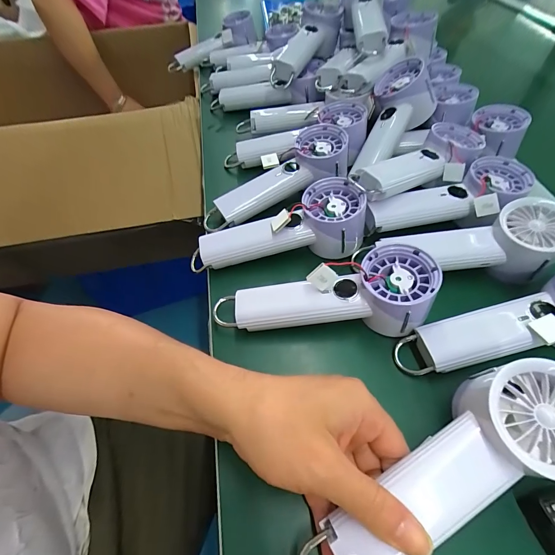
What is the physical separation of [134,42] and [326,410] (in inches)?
33.15

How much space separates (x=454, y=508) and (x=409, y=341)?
129 mm

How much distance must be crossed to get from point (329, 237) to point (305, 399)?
0.176 meters

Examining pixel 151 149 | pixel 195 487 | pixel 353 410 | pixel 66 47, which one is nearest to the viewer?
pixel 353 410

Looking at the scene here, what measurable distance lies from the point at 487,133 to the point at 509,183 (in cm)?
8.4

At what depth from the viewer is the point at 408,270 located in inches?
10.74

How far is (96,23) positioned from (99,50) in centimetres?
5.6

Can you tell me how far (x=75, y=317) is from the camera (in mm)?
287

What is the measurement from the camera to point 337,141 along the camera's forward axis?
1.258 feet

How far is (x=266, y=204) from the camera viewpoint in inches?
14.98

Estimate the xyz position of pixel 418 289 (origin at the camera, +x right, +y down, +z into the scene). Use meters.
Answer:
(0.116, 0.010, 0.262)

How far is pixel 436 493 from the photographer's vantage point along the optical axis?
17.8 centimetres

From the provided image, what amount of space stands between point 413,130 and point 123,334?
0.421 metres

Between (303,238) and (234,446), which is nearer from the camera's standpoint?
(234,446)

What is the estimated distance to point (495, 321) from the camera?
26.2 cm

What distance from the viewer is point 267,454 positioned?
176mm

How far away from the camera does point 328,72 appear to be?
0.432 metres

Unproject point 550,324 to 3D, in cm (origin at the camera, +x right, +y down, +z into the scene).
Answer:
(21.2, 3.7, 24.7)

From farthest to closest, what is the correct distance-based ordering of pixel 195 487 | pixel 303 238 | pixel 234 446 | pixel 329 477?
pixel 195 487, pixel 303 238, pixel 234 446, pixel 329 477

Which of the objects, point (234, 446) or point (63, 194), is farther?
point (63, 194)

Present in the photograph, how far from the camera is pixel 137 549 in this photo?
341mm

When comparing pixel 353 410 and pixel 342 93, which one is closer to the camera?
pixel 353 410

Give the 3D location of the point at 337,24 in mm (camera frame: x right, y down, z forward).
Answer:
(93, -397, 499)
